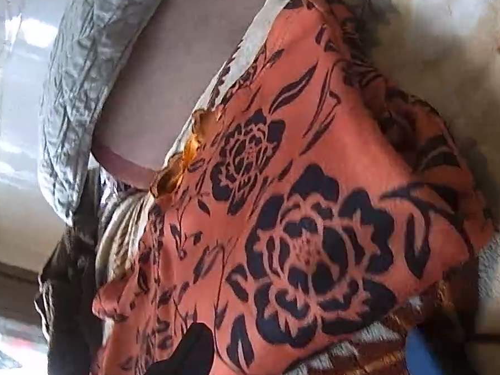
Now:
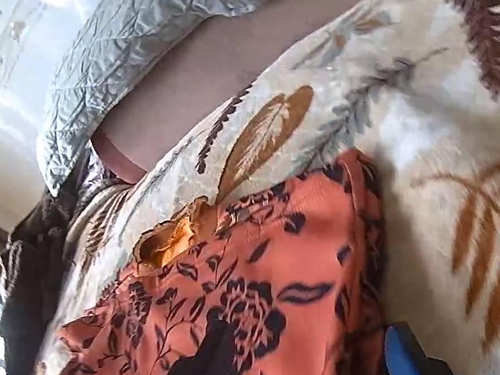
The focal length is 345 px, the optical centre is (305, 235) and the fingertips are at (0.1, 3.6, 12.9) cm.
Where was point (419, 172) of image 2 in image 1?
out of view
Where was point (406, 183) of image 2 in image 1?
[488, 48]
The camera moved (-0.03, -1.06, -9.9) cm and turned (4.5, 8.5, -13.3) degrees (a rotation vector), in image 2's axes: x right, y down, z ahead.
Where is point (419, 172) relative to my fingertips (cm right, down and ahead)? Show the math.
Match in image 1: out of view, so can't triangulate
Depth by eye ≈ 20.3 cm
Right of the camera ≈ 7.1 cm
Down from the camera ≈ -3.9 cm
Offset = (right, down, depth) − fingertips = (7.1, -3.9, 20.3) − (0.1, 3.6, 12.9) = (7.0, -7.5, 7.4) cm
Would the fingertips close on that exact spot? no
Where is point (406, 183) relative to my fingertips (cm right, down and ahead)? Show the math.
Match in image 1: (488, 48)
Lens distortion: too large to triangulate
Depth by eye ≈ 21.3 cm
Right of the camera ≈ 6.5 cm
Down from the camera ≈ -3.4 cm
Offset = (right, down, depth) − fingertips = (6.5, -3.4, 21.3) − (0.1, 3.6, 12.9) = (6.4, -7.0, 8.4) cm
Would the fingertips close on that exact spot? no
